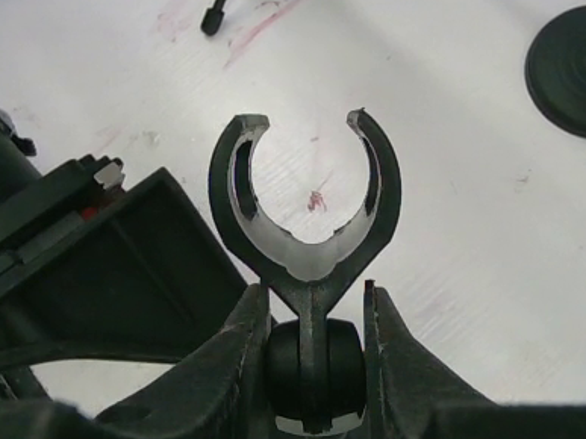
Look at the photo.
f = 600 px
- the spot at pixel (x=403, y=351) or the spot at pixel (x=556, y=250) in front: the spot at pixel (x=403, y=351)
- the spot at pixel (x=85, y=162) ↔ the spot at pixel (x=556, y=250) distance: 32.5 centimetres
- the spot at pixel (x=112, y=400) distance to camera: 42.7 centimetres
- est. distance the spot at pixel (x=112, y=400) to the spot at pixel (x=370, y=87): 29.9 centimetres
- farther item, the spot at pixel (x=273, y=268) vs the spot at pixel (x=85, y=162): the spot at pixel (x=85, y=162)
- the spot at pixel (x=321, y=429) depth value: 12.1 centimetres
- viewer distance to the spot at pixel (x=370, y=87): 46.4 centimetres
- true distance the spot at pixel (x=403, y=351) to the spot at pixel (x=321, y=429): 3.3 centimetres
